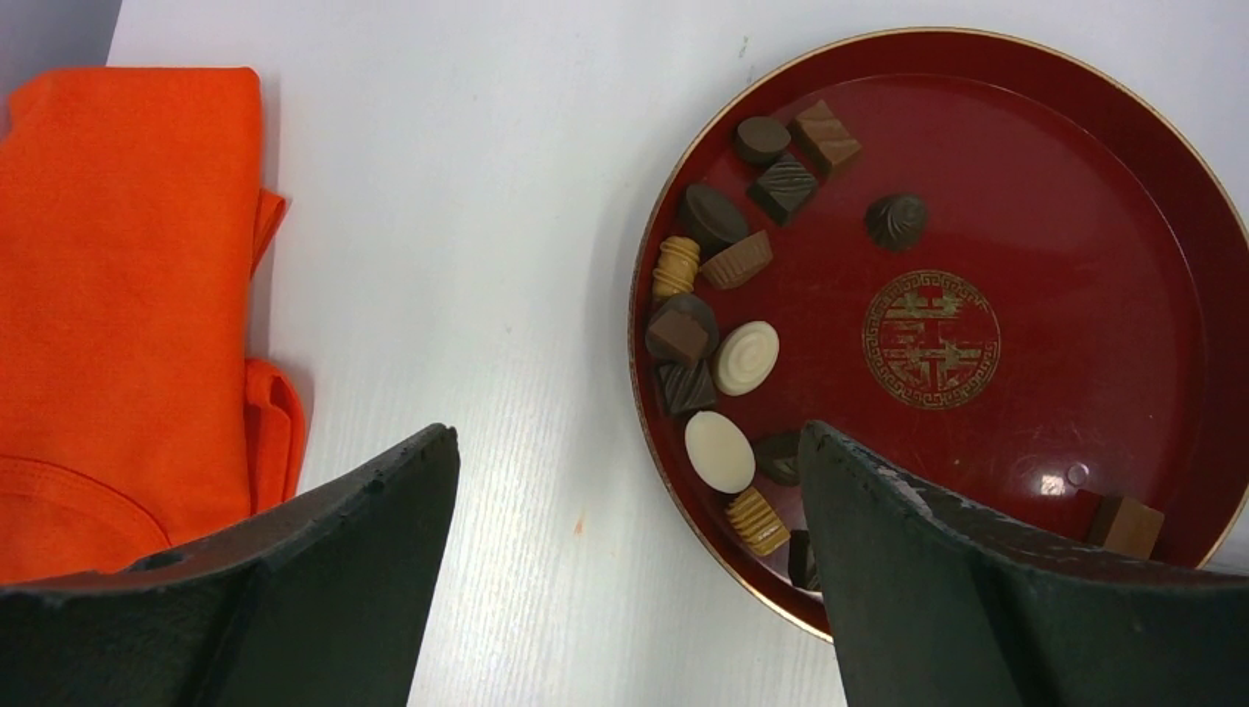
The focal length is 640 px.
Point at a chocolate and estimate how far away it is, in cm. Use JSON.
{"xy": [782, 190], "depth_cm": 31.0}
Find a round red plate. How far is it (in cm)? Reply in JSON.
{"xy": [1081, 257], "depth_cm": 32.2}
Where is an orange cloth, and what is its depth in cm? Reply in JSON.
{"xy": [153, 423], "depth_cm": 29.0}
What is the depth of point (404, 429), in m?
0.310
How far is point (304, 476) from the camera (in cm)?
30.8
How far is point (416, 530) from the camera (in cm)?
11.7
